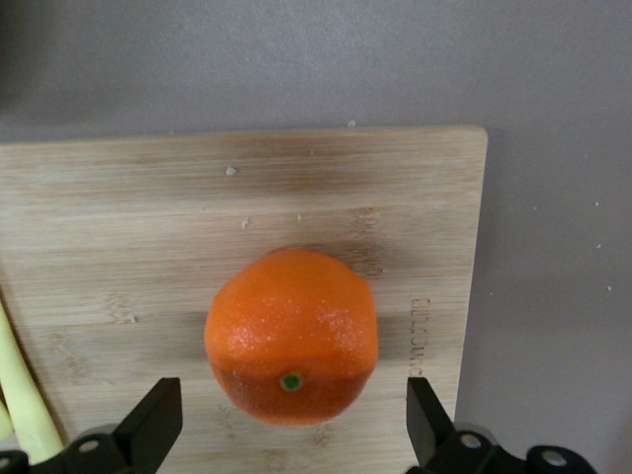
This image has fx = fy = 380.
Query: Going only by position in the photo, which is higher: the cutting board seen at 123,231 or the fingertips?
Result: The cutting board seen at 123,231 is higher in the photo.
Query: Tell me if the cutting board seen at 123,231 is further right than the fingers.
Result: No.
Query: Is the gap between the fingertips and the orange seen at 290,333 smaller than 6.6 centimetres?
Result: Yes.
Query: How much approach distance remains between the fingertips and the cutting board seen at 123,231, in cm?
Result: About 1.7 centimetres, forward only.
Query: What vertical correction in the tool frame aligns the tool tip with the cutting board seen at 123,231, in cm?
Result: It's 6.5 centimetres up in the gripper's frame.
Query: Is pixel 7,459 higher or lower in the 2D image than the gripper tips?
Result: In the 2D image, pixel 7,459 appears lower than the gripper tips.
